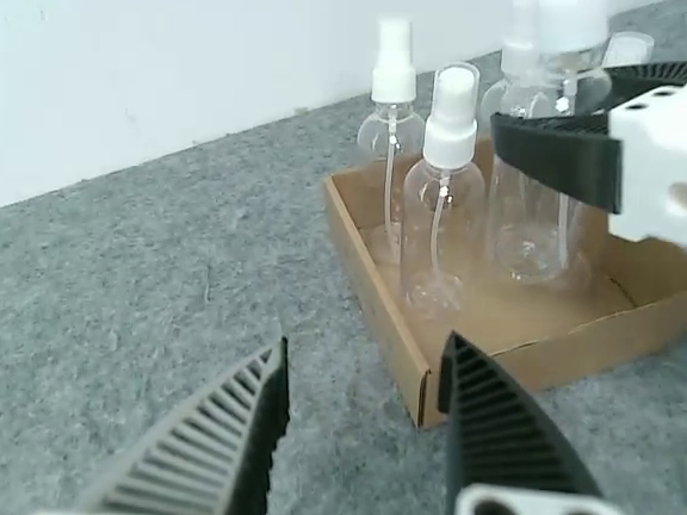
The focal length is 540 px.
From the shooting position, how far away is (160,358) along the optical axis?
33.3cm

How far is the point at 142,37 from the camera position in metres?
0.46

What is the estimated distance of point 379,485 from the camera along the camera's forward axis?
0.27m

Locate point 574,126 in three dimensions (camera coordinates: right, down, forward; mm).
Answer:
(73, -41, 171)

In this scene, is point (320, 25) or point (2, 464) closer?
point (2, 464)

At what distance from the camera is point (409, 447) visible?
278 mm

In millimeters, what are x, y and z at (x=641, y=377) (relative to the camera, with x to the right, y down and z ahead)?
(166, 67, 299)

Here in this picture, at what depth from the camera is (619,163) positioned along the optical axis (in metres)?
0.15

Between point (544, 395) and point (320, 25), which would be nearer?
point (544, 395)

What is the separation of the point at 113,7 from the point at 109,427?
13.15 inches

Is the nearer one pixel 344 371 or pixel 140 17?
pixel 344 371

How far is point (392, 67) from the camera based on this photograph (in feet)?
1.03

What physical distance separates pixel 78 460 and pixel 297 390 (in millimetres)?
124

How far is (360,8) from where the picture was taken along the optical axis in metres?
0.52

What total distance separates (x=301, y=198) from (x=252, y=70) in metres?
0.16

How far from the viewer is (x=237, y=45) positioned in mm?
496

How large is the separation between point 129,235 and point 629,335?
0.35 m

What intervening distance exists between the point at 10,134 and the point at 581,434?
1.603 feet

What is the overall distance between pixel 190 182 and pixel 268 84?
0.443 ft

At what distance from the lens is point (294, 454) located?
0.28m

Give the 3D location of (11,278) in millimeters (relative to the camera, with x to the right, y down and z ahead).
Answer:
(-247, 16, 404)
